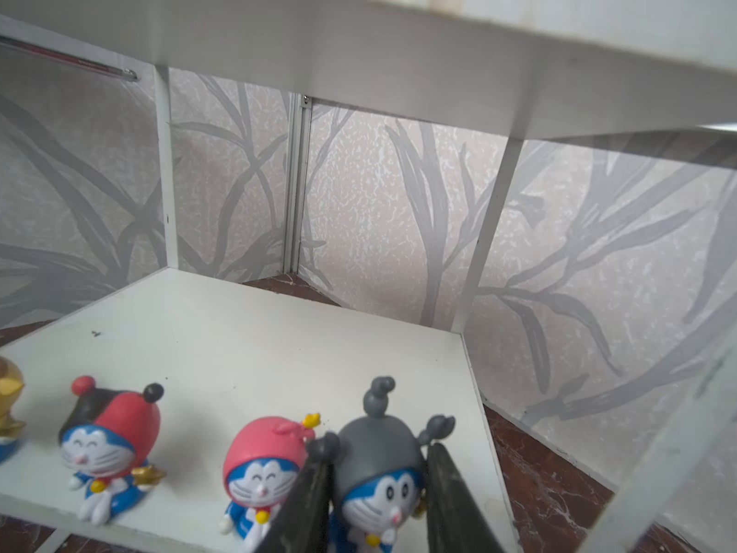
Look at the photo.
the spot at (73, 82) depth beyond the spot at (116, 49):
0.234 m.
the spot at (130, 144) depth (from camera):
0.510 m.
range to the spot at (133, 65):
0.409 m.
real distance the spot at (116, 49) to the spot at (130, 144):
0.377 m.
